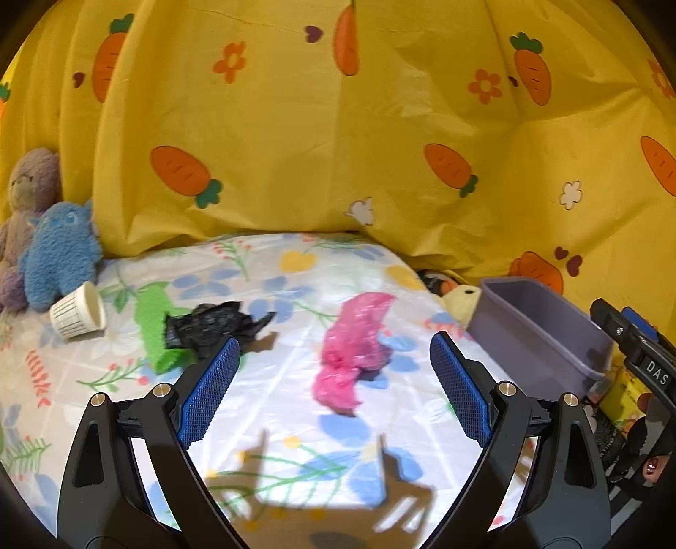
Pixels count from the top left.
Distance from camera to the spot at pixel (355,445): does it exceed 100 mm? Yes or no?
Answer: Yes
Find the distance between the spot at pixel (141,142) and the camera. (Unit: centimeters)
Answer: The spot at pixel (141,142) sits about 30.7 cm away.
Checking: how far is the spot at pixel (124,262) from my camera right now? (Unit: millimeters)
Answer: It's roughly 354 mm from the lens.
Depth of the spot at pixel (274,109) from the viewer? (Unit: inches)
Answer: Its depth is about 13.2 in.
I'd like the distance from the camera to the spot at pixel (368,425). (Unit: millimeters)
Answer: About 203 mm.
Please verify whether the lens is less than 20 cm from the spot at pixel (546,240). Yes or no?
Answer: No
